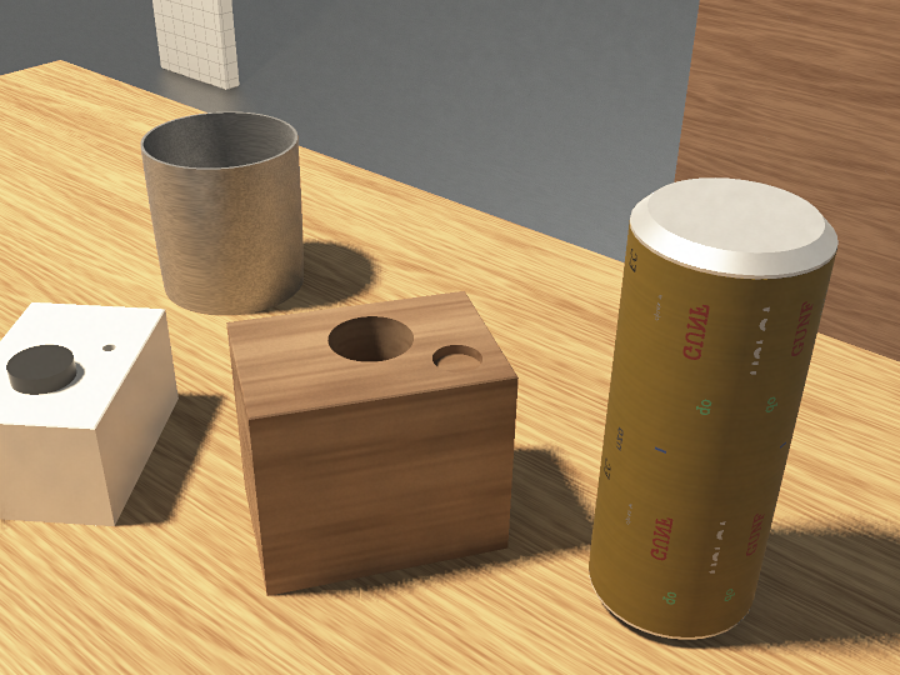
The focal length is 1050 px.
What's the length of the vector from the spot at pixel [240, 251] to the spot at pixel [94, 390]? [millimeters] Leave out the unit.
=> 125
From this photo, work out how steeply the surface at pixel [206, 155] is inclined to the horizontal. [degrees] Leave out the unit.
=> 90
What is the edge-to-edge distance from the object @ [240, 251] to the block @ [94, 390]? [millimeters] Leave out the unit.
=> 65
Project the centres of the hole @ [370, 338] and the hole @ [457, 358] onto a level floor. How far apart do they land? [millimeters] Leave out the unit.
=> 30
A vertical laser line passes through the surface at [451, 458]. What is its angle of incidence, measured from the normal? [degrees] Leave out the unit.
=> 90
